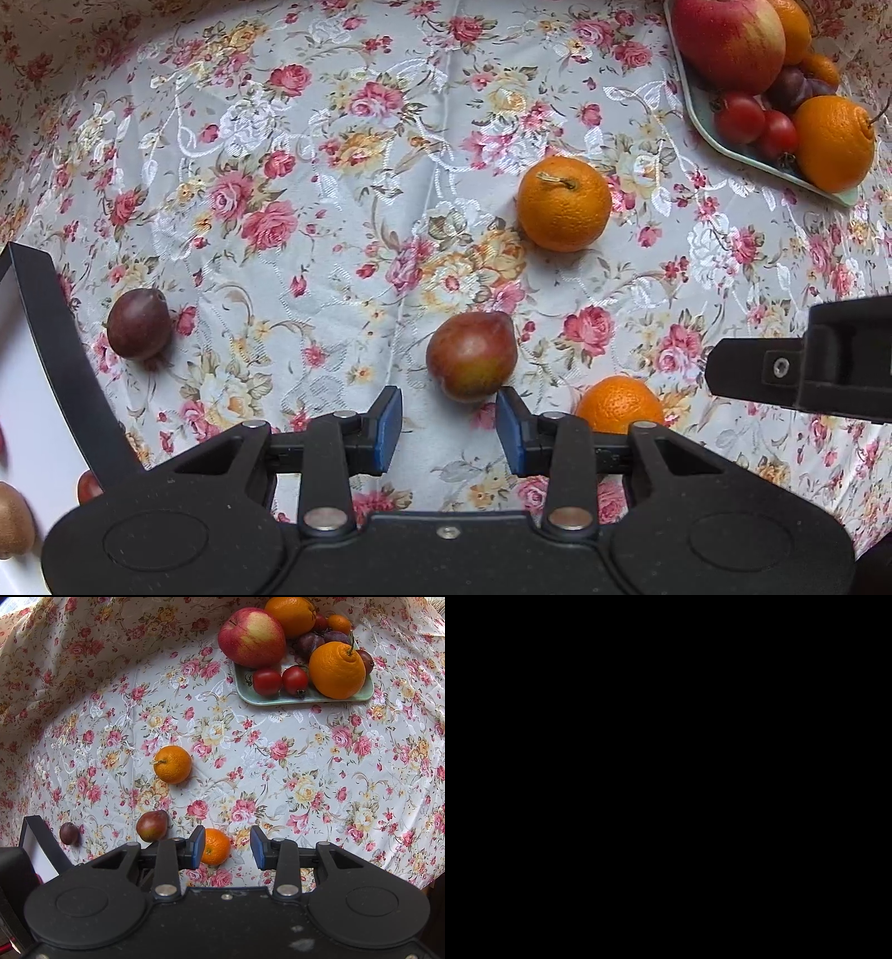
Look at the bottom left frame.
[request] Tell me the distance from the viewpoint to the green tray at <306, 698>. No need to be exact. Use a full sentence.
[reply] The green tray at <306, 698> is at a depth of 217 mm.
[request] Tell me the distance from the viewpoint to pixel <160, 622>. No need to be exact. Use a full sentence.
[reply] Pixel <160, 622> is at a depth of 210 mm.
[request] Tell me the distance from the viewpoint to pixel <73, 717>. No need to be exact. Use a full sentence.
[reply] Pixel <73, 717> is at a depth of 272 mm.
[request] Tell me the distance from the viewpoint to pixel <319, 735>. No need to be exact. Use a full sentence.
[reply] Pixel <319, 735> is at a depth of 222 mm.
[request] Tell me the distance from the viewpoint to pixel <114, 803>. No need to be exact. Use a full sentence.
[reply] Pixel <114, 803> is at a depth of 251 mm.
[request] Tell me the distance from the viewpoint to pixel <192, 736>. No need to be exact. Use a full sentence.
[reply] Pixel <192, 736> is at a depth of 242 mm.
